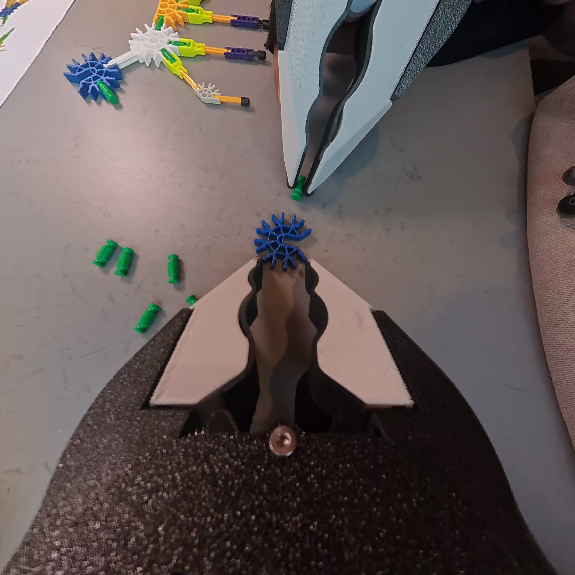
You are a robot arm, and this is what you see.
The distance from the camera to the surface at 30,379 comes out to 132 mm.
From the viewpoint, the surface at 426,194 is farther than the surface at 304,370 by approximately 32 mm.
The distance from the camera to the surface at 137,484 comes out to 45 mm.
